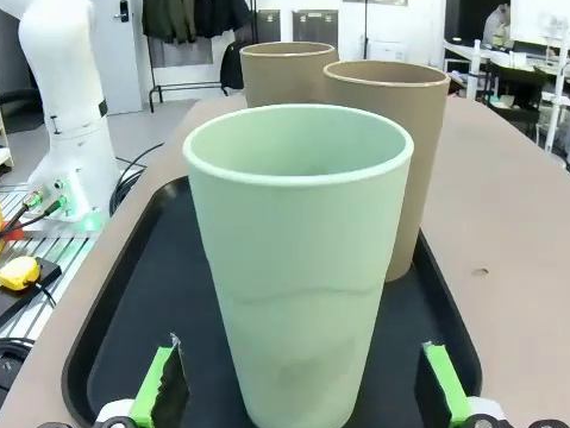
Tell me which of the mint green cup at x=296, y=271 and the spot at x=199, y=370 sits nearer to the lens.
The mint green cup at x=296, y=271 is nearer the lens.
Tell me which of the spot at x=27, y=138 and the spot at x=210, y=96 sits nearer to the lens.
The spot at x=27, y=138 is nearer the lens.
Tell me which of the spot at x=290, y=328 and the spot at x=411, y=278 sits nearer to the lens.
The spot at x=290, y=328 is nearer the lens.
